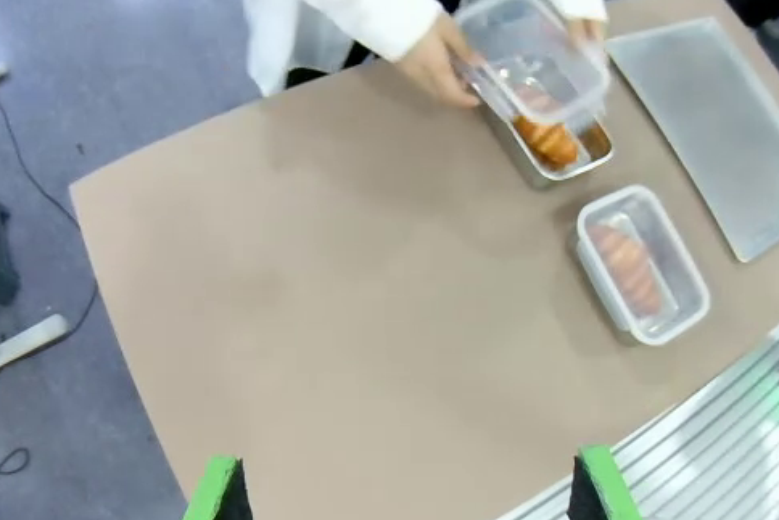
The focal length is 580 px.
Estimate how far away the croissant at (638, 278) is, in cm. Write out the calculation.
Real size ≈ 13.1 cm
Edges: (608, 225), (657, 312)
Size in the image = √((657 − 608)² + (312 − 225)²) = 100 px
Distance from the camera = focal length × real size ÷ size in the image = 580 × 13.1 ÷ 100 = 76.0 cm
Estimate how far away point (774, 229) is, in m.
0.808
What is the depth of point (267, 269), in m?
0.661
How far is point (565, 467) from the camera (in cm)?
66.2
